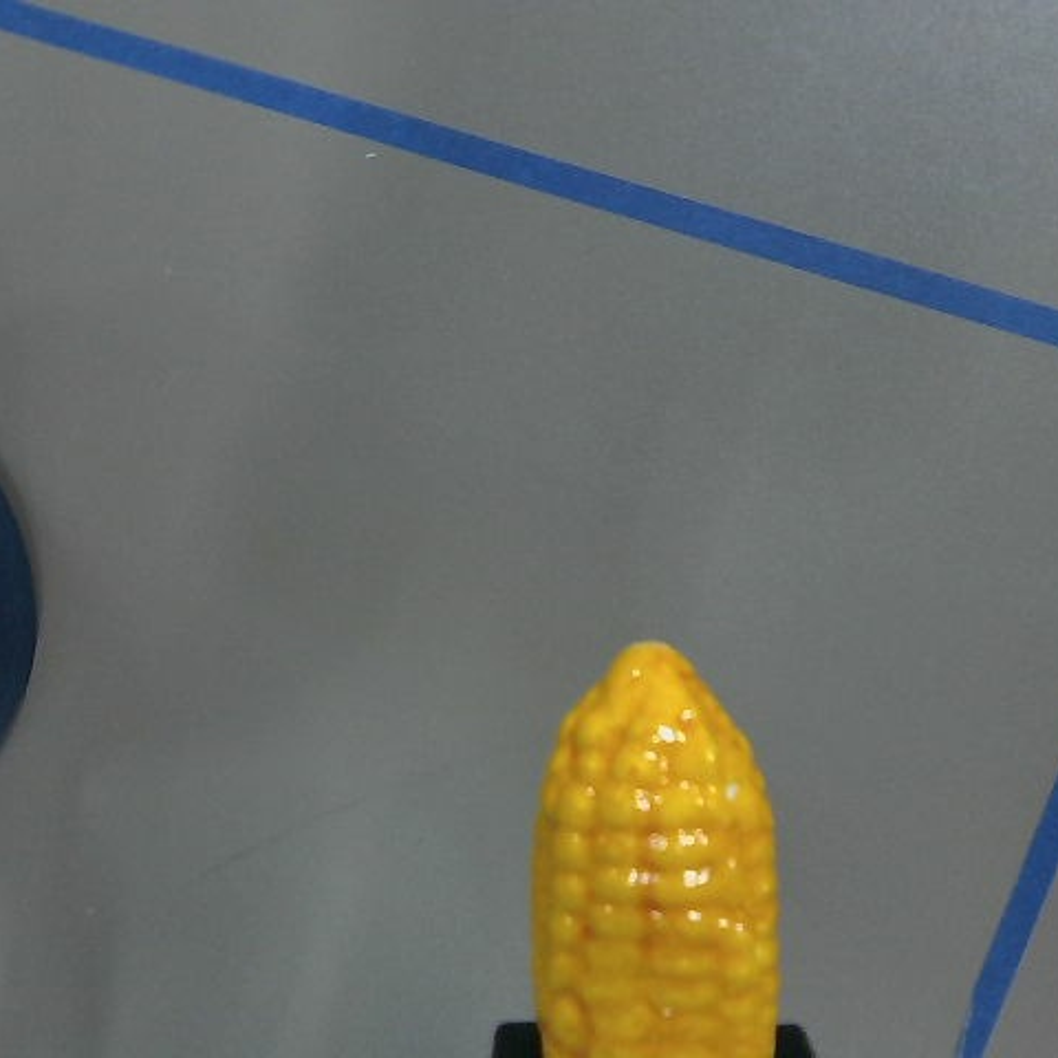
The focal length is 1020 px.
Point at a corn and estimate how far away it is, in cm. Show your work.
Position in the image: (655, 909)
Edge pixels: (533, 854), (771, 849)
Apparent size = sqrt((771 - 533)^2 + (854 - 849)^2) = 238 px
Real size: about 3.3 cm
Depth = focal length * real size / apparent size = 1020 * 3.3 / 238 = 14.1 cm
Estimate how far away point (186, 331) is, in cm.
32.0
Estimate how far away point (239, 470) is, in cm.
32.2
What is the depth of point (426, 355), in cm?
31.3
